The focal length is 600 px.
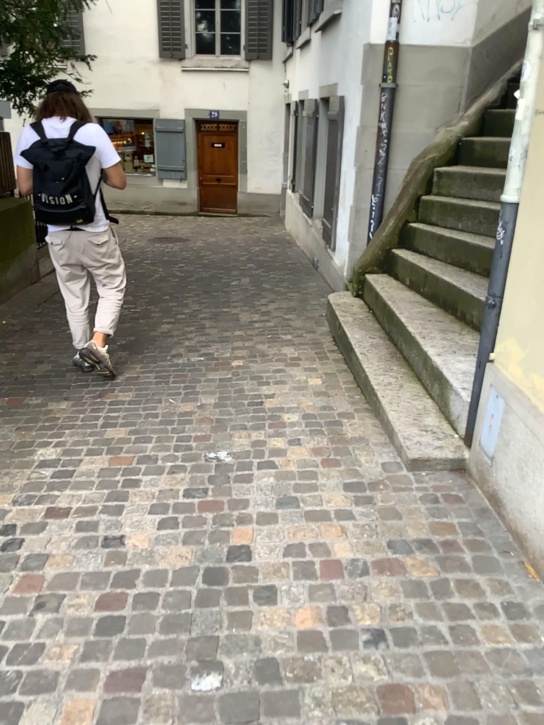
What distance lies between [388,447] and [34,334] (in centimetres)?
321

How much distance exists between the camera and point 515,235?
7.36 ft

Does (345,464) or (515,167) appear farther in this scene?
(345,464)

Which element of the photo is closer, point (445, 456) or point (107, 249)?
point (445, 456)

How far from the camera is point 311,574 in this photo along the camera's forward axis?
204cm

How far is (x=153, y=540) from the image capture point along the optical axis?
2242mm

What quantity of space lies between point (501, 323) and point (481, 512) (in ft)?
2.47

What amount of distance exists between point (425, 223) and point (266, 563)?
11.0ft

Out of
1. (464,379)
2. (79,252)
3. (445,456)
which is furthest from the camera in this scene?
(79,252)

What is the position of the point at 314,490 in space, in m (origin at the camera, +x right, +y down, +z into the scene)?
(0.19, 0.57, 2.55)

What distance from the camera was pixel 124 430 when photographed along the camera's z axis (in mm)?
3135

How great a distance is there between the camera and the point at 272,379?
376cm

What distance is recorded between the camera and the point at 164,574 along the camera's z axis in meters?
2.06

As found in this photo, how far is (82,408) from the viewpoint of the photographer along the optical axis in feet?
11.2

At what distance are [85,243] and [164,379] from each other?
960 mm

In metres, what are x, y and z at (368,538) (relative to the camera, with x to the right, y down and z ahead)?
(0.36, 0.68, 2.22)

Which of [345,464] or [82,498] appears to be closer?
[82,498]

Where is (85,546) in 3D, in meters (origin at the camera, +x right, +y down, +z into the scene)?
(-0.69, 0.71, 2.21)

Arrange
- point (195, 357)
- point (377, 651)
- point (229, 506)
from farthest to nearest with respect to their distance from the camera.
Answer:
point (195, 357) > point (229, 506) > point (377, 651)

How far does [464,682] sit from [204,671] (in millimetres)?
709

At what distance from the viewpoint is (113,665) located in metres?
1.69

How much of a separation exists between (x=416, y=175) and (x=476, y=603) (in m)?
3.64

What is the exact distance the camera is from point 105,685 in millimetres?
1627
